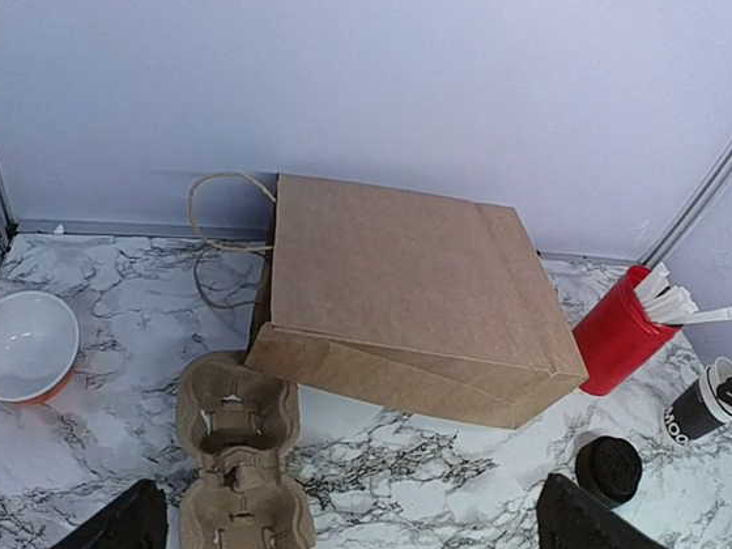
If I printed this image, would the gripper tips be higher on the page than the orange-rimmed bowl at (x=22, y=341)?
No

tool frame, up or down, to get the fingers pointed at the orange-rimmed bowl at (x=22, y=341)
Down

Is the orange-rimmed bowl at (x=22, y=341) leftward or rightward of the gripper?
Left

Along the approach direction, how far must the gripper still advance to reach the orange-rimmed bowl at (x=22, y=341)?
22.9 cm

